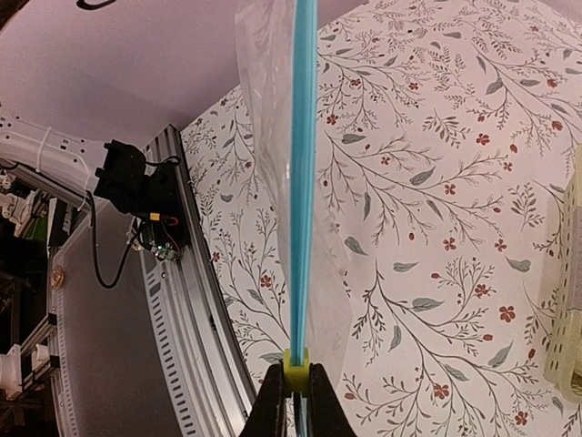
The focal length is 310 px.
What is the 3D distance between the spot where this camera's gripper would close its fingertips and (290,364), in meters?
0.01

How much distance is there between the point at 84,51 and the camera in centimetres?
44.3

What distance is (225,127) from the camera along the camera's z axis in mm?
530

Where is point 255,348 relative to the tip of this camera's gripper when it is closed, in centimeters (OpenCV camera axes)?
(-4.4, 10.2, 24.8)

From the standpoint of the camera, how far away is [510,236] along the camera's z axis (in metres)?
0.26

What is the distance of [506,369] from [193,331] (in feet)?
1.24

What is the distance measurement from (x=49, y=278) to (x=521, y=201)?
3.447 ft

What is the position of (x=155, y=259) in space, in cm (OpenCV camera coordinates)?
(-22.9, 7.2, 48.1)

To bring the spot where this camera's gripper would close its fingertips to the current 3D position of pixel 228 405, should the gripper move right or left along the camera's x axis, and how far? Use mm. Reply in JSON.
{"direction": "left", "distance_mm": 79}

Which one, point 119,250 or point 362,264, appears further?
point 119,250

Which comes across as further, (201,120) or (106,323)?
(201,120)

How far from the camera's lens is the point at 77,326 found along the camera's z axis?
532mm

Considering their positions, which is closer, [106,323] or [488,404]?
[488,404]

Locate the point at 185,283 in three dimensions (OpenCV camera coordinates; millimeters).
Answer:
(-155, 97, 428)

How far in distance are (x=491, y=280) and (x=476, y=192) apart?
3.80 inches

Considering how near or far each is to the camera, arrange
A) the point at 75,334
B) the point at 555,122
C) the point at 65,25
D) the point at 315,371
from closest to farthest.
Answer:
the point at 315,371 → the point at 555,122 → the point at 65,25 → the point at 75,334

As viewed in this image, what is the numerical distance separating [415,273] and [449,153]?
0.481ft

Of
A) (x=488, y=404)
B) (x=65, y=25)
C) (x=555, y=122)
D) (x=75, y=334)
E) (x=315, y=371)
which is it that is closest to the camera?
(x=315, y=371)

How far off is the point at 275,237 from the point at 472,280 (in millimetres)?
235

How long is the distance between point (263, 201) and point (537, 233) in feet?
1.11

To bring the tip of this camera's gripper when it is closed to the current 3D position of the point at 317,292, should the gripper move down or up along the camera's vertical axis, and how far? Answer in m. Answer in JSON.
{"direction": "down", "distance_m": 0.027}

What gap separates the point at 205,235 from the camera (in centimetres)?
44.7

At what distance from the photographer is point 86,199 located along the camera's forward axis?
0.65 m

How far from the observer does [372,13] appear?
48.8cm

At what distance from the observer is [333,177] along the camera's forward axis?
0.39 m

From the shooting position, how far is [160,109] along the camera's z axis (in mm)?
602

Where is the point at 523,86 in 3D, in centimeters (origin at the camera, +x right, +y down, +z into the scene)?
(30.4, -17.2, 30.4)
